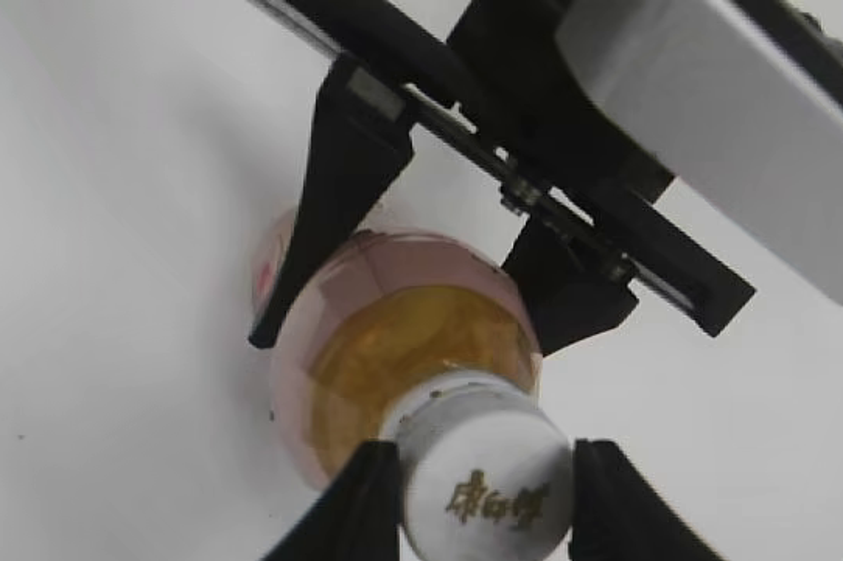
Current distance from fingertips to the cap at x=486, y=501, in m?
0.008 m in a straight line.
